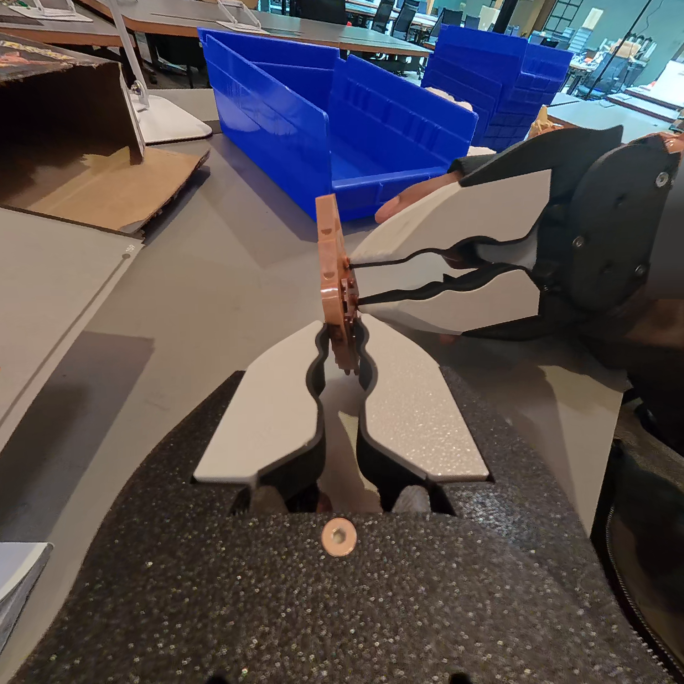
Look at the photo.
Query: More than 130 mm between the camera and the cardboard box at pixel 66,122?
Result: yes
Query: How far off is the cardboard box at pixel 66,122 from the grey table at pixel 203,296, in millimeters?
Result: 304
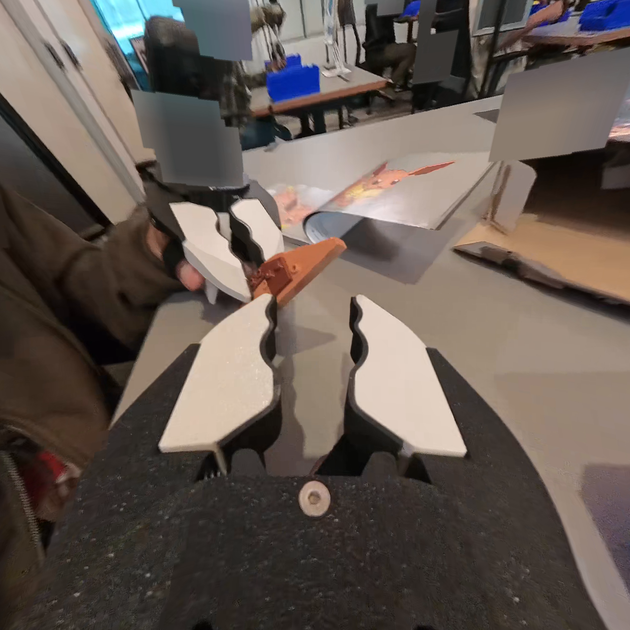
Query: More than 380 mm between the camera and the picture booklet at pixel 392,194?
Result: no
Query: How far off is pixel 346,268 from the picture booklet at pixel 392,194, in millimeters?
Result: 84
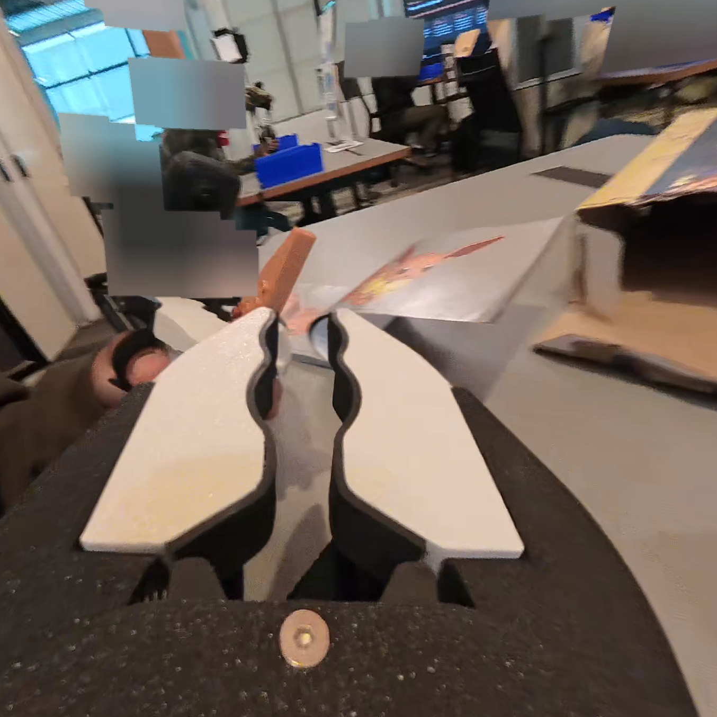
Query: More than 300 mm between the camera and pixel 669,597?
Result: no
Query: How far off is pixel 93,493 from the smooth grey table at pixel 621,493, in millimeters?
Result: 227
